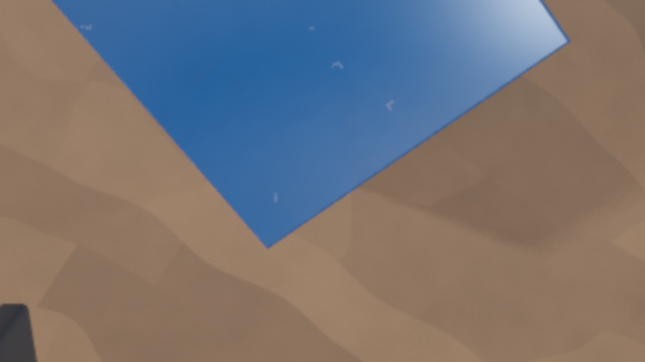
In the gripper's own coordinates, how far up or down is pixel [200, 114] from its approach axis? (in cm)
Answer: up: 2.2 centimetres
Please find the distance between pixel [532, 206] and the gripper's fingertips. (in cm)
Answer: 12.6 centimetres
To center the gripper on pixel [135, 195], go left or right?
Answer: left
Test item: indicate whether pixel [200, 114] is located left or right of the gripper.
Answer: left
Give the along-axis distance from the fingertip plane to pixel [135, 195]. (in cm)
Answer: 11.0 centimetres
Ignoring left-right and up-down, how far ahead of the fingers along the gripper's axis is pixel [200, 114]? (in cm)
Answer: 5.2 centimetres
